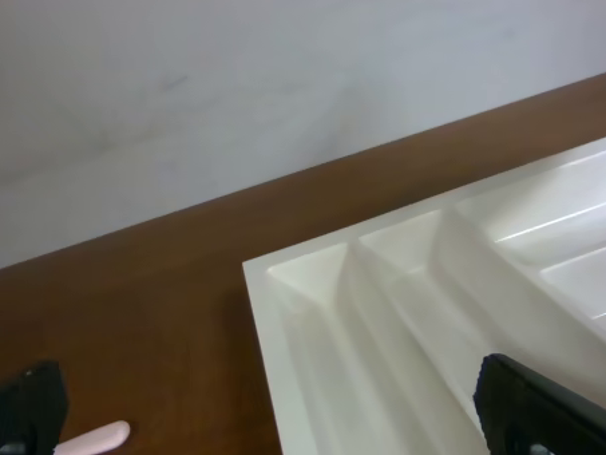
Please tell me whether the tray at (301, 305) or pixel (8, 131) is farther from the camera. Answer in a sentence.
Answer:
In this photo, of the tray at (301, 305) and pixel (8, 131), the more distant one is pixel (8, 131).
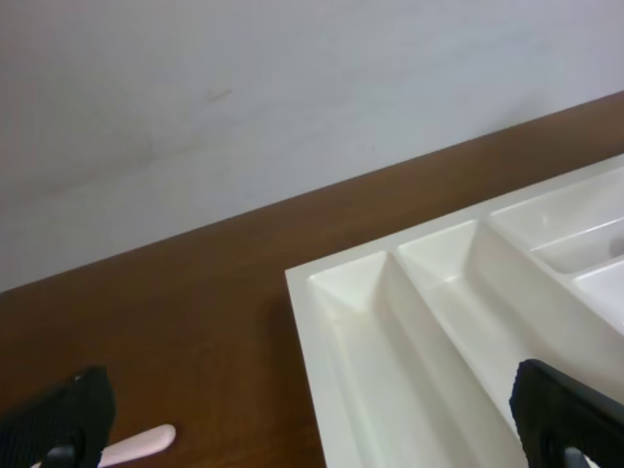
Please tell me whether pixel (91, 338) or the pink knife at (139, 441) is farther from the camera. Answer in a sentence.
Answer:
In this photo, of pixel (91, 338) and the pink knife at (139, 441), the more distant one is pixel (91, 338).
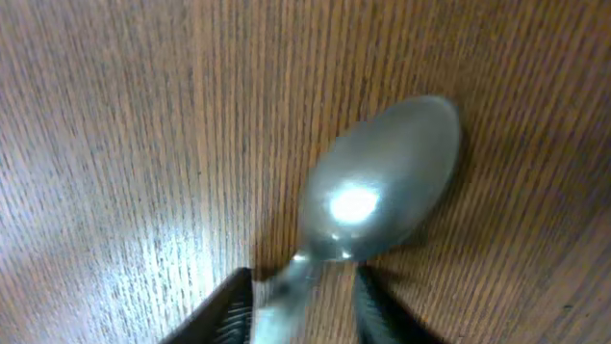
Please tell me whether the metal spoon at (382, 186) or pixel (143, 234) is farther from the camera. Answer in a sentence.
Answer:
In this photo, of the metal spoon at (382, 186) and pixel (143, 234), the more distant one is pixel (143, 234).
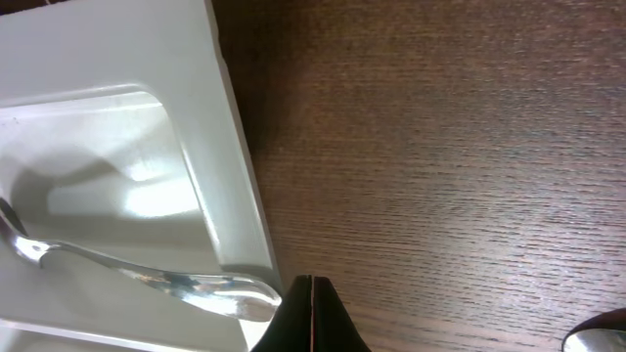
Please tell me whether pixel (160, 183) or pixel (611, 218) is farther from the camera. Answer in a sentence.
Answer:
In this photo, of pixel (160, 183) and pixel (611, 218), the more distant one is pixel (160, 183).
